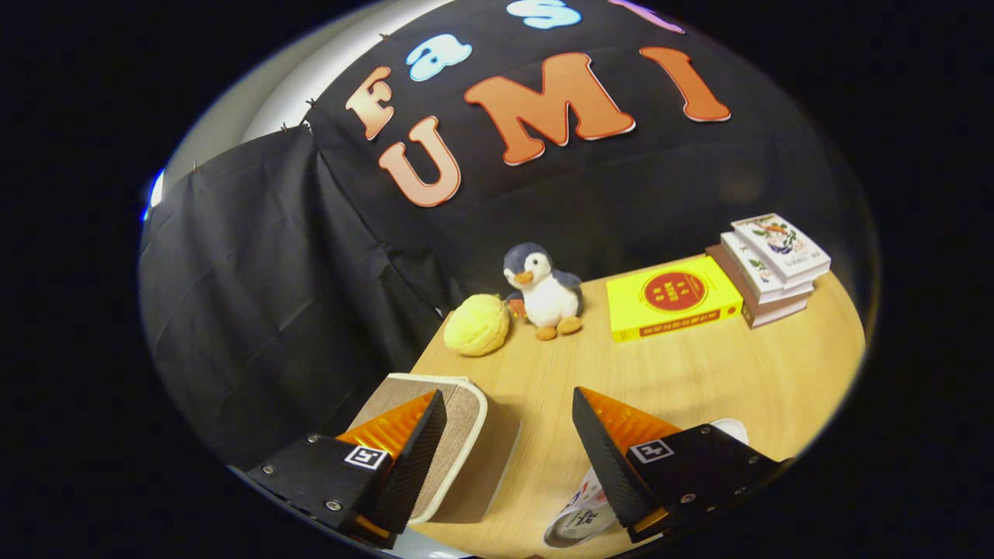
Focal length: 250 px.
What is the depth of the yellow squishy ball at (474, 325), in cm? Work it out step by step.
Actual size ≈ 14.8 cm
Endpoints: (446, 325), (509, 325)
Size in pixels = 509 − 446 = 63 px
Depth = focal length × actual size / size in pixels = 250 × 14.8 / 63 = 58.7 cm
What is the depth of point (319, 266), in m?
0.826
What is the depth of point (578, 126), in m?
0.486
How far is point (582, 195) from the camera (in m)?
0.611
